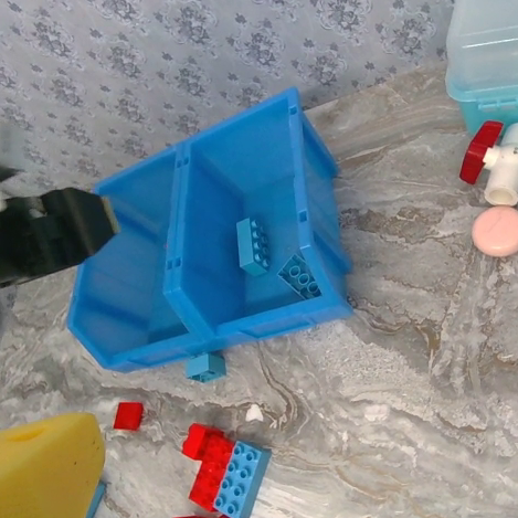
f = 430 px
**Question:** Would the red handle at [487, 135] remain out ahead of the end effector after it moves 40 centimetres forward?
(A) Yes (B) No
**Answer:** B

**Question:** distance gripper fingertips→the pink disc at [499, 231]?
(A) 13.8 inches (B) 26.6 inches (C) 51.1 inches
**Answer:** A

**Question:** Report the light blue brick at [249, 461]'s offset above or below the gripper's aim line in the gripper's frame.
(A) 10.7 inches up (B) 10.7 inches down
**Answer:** B

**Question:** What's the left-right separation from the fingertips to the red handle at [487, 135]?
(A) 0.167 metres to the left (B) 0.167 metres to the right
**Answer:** B

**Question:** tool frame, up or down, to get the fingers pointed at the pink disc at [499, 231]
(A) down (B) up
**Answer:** A

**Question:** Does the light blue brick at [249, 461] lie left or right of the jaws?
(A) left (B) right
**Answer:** A

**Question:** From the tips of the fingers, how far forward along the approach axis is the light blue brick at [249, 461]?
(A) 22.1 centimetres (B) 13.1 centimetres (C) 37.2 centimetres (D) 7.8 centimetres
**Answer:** A

